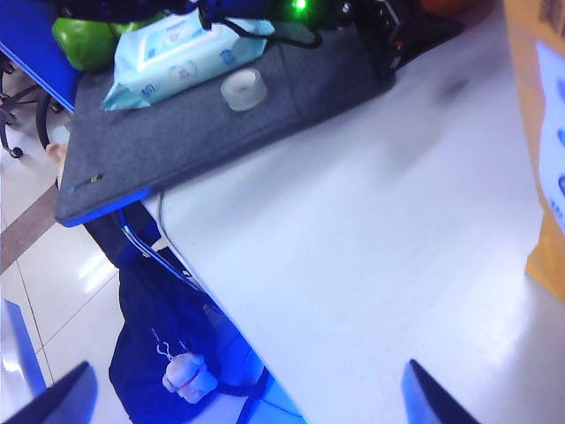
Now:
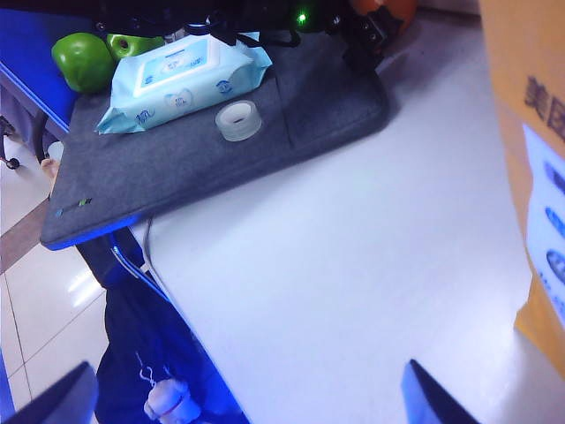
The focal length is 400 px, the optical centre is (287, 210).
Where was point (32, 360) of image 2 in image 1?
[50, 343]
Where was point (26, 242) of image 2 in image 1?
[36, 229]
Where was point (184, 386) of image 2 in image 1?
[201, 359]
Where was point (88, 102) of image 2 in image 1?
[91, 81]
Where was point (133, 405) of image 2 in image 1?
[152, 378]
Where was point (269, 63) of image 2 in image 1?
[271, 30]
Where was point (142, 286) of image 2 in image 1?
[154, 265]
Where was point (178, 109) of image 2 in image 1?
[183, 82]
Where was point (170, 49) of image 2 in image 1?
[170, 21]
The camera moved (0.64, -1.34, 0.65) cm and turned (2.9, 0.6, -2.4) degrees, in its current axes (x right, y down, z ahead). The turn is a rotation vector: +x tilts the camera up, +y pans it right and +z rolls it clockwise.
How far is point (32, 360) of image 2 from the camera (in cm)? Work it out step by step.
In image 1: (50, 343)
Lens distortion: small
Corrected for the turn = (50, 343) rotated by (-2.9, -0.6, 2.4) degrees = (34, 356)
Shift in y = 356 - 360 = -4 px, too small to triangulate
Depth by eye ~ 161.6 cm
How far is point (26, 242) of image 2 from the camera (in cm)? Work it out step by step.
In image 1: (36, 229)
Lens distortion: small
Corrected for the turn = (36, 229) rotated by (-2.9, -0.6, 2.4) degrees = (28, 239)
Shift in y = 239 - 242 = -3 px, too small to triangulate
Depth by eye ~ 213.9 cm
